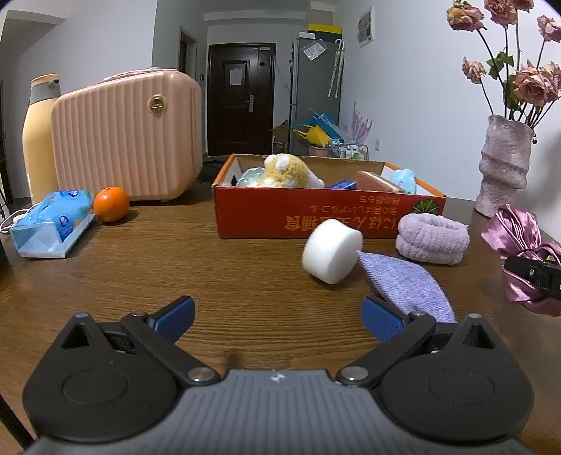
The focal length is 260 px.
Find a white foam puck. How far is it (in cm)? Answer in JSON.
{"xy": [331, 250], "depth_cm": 23.0}
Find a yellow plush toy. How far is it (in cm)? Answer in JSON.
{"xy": [288, 172], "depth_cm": 34.2}
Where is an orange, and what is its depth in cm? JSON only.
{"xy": [111, 204], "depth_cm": 34.9}
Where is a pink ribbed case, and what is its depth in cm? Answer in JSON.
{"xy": [126, 137], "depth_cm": 36.9}
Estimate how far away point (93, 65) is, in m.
1.84
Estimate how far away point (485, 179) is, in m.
0.47
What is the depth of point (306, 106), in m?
2.69
